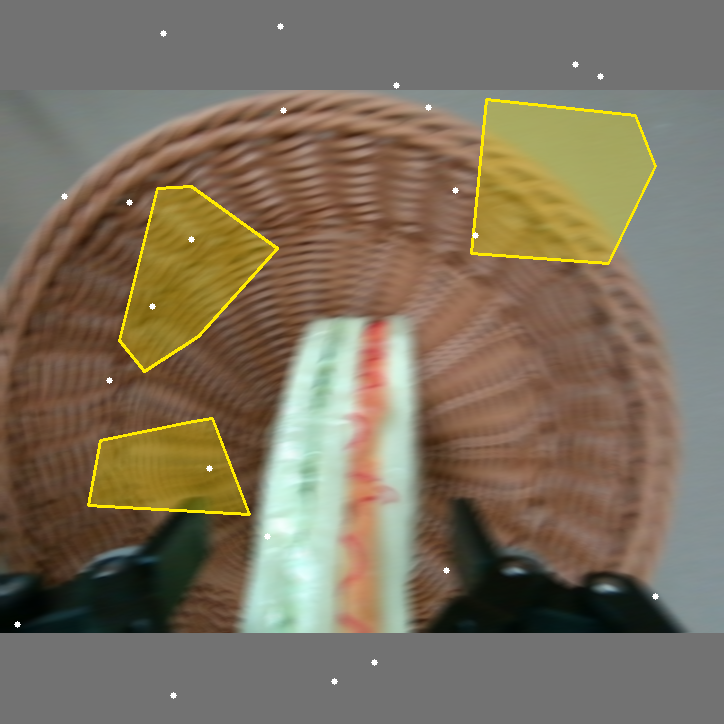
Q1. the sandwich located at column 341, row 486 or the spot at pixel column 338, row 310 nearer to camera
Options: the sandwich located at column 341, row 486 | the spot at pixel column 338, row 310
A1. the sandwich located at column 341, row 486

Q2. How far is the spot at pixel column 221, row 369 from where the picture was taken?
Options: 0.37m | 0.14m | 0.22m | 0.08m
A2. 0.22m

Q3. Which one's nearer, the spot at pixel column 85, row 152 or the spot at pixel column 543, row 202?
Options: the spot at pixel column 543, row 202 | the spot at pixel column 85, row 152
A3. the spot at pixel column 543, row 202

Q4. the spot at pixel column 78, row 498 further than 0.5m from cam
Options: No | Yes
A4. No

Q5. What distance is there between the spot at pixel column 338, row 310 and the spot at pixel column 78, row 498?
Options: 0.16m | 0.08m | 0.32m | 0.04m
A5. 0.16m

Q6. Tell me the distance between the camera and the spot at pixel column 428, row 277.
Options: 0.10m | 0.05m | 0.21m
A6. 0.21m

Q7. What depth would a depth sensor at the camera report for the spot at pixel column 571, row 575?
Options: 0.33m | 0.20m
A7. 0.20m

